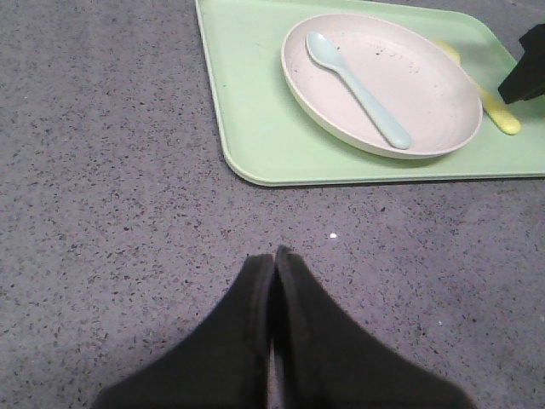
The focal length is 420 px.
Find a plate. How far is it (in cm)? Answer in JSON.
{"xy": [410, 74], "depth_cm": 44.8}
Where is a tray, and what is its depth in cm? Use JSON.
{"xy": [273, 145], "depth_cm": 34.7}
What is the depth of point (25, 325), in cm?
22.7
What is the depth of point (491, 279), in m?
0.32
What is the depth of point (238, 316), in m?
0.08
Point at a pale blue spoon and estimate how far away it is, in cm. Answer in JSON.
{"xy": [322, 51], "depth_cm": 42.3}
